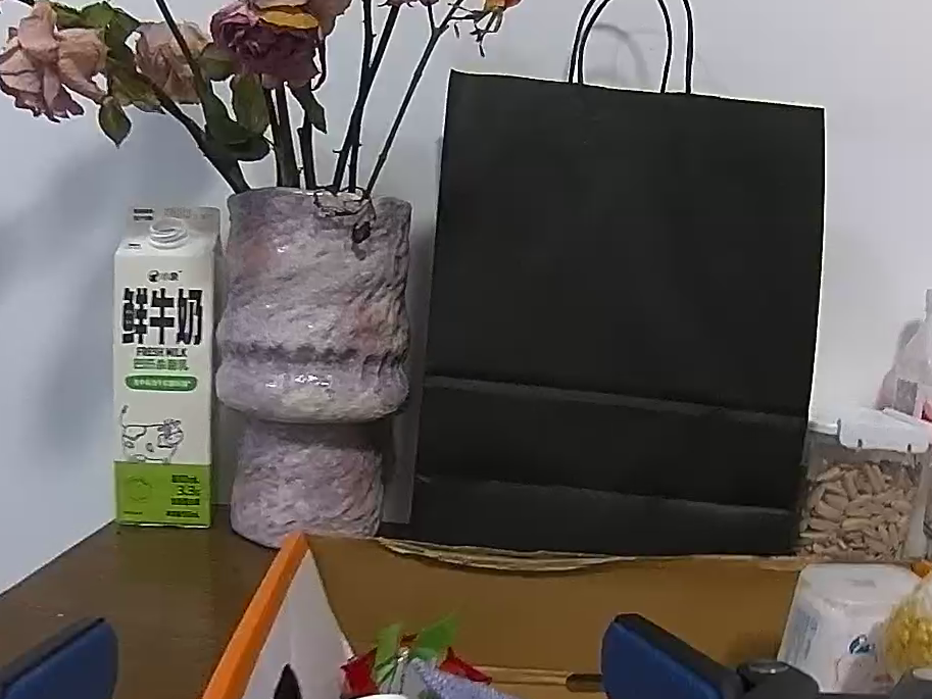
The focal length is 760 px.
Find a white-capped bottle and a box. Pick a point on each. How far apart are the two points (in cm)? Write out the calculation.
White-capped bottle: at (931, 365), depth ≈ 47.9 cm
Box: at (165, 255), depth ≈ 51.8 cm
Difference in the image plane ≈ 59.4 cm
Depth difference = 51.8 − 47.9 = 3.9 cm
Distance = √(difference in the image plane² + depth difference²) = √(59.4² + 3.9²) = 59.5 cm
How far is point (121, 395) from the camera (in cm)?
53.4
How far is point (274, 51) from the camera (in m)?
0.38
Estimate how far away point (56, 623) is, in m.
0.39
